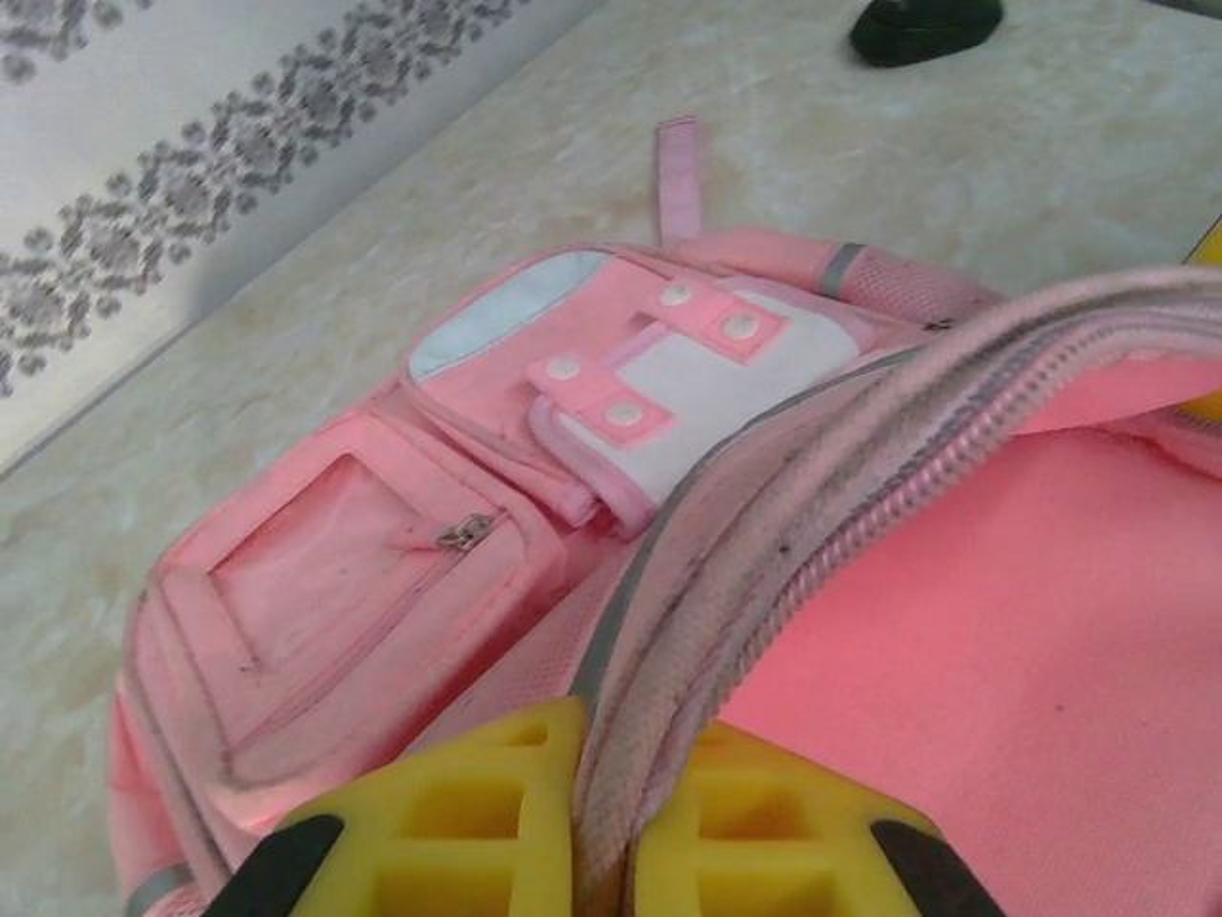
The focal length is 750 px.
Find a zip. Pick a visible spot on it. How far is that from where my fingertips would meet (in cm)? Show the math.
Where the fingertips would meet: at (604, 739), depth ≈ 9.4 cm
Zip: at (461, 539), depth ≈ 24.0 cm
Ahead = object depth − fingertip depth = 24.0 − 9.4 = 14.6 cm
Right of the fingertips ≈ -4.4 cm
Down from the fingertips ≈ -1.0 cm
Distance = √(ahead² + right² + down²) = √(14.6² + (-4.4)² + (-1.0)²) = 15.3 cm
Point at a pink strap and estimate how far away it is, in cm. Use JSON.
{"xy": [680, 211], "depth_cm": 47.8}
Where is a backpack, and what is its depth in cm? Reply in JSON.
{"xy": [617, 472], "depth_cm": 23.1}
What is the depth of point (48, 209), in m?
0.462
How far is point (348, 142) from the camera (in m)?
0.578
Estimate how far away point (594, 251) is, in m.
0.339
